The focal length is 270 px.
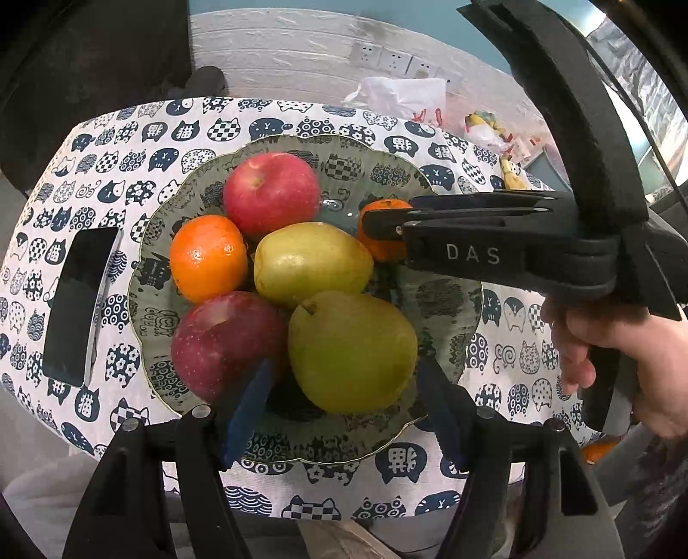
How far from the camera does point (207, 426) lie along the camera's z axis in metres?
0.064

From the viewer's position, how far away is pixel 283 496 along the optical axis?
0.436ft

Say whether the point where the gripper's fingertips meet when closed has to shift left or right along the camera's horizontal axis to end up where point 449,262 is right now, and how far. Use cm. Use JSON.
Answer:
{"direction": "right", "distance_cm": 3.7}

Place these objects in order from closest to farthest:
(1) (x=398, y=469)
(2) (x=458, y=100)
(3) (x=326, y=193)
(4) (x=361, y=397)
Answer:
(4) (x=361, y=397)
(1) (x=398, y=469)
(3) (x=326, y=193)
(2) (x=458, y=100)

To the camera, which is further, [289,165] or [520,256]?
[289,165]

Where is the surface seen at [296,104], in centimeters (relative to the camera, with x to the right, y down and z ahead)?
(-5.3, -21.6, 24.9)

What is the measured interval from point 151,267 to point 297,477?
0.186 m

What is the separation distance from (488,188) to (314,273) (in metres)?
0.265

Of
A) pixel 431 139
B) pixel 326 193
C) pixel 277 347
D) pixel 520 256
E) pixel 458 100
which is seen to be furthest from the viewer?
pixel 458 100

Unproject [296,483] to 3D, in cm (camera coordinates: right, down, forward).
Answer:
(-3.0, 12.9, 13.9)

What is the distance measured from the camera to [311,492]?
138 millimetres

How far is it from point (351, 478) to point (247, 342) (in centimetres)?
11.8

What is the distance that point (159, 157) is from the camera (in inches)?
8.72

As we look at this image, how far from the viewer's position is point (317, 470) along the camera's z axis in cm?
14.7

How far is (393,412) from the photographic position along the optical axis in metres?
0.133

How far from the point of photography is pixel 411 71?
554 mm

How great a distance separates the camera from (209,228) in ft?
0.492

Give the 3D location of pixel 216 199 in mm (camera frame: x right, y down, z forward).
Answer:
(-107, -78, 199)

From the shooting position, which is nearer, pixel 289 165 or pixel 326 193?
pixel 289 165

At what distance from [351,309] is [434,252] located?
0.144ft

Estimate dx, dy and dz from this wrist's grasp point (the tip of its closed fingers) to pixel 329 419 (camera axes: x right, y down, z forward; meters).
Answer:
(-0.008, 0.053, 0.034)

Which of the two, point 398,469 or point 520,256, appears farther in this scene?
point 398,469

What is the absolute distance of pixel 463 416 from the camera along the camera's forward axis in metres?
0.068

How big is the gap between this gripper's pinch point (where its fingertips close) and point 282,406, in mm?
68

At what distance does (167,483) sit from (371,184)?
0.299 m

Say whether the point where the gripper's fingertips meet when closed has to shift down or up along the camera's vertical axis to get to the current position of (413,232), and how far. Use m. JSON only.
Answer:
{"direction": "up", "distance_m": 0.056}

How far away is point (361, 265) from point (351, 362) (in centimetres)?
7.7
